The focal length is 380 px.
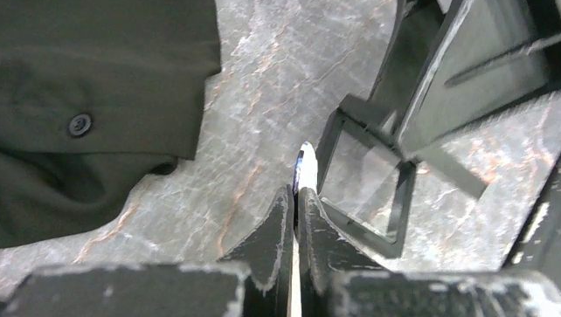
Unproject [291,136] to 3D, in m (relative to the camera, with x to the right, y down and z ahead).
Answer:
(0.008, -0.015, 0.263)

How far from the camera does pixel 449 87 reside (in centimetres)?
15.9

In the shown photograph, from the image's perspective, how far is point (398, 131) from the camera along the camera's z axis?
0.17 metres

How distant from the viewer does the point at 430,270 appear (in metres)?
0.25

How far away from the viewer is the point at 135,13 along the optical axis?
243mm

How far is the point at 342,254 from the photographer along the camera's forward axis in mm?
84

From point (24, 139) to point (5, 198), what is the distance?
0.03 metres

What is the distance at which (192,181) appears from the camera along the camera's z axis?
0.23m

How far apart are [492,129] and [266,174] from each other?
204mm

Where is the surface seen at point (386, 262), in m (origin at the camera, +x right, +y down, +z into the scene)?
(0.070, 0.068, 0.245)

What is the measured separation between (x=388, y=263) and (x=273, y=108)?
131 mm

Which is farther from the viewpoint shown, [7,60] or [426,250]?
[426,250]

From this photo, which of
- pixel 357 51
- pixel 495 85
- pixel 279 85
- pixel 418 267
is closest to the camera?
pixel 495 85

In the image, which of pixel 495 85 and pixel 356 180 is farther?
pixel 356 180

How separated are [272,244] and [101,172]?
5.20 inches

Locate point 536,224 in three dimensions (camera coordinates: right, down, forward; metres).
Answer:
(0.202, 0.052, 0.285)

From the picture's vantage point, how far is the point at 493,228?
0.900ft

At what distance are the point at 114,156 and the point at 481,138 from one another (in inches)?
10.78

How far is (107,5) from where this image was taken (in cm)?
23.4

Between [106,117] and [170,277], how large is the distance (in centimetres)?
18.5

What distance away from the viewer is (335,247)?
0.09 meters

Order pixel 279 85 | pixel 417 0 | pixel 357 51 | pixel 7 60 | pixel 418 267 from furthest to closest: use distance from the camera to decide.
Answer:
pixel 357 51 > pixel 279 85 > pixel 418 267 > pixel 417 0 > pixel 7 60

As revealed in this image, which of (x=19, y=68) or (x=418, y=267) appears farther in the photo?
(x=418, y=267)
